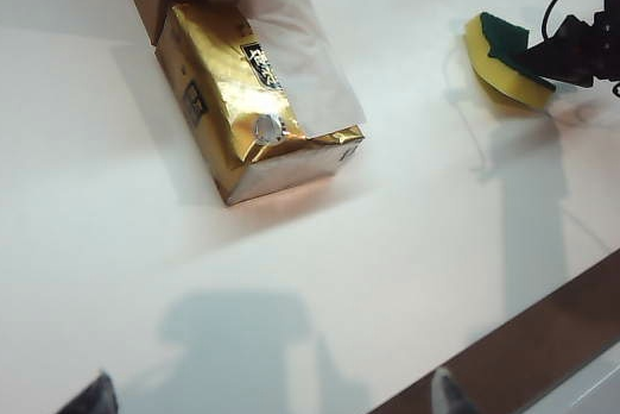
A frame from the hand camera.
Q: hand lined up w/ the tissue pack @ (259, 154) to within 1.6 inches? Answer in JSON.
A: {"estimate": false}
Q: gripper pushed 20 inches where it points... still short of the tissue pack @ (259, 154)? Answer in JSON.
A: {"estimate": false}
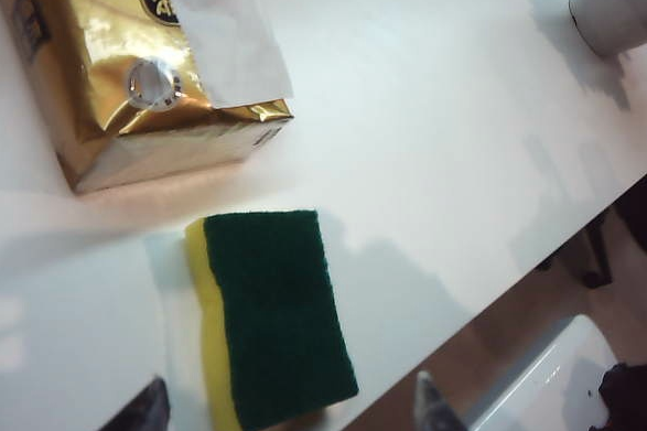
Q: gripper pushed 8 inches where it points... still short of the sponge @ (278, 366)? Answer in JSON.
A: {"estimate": false}
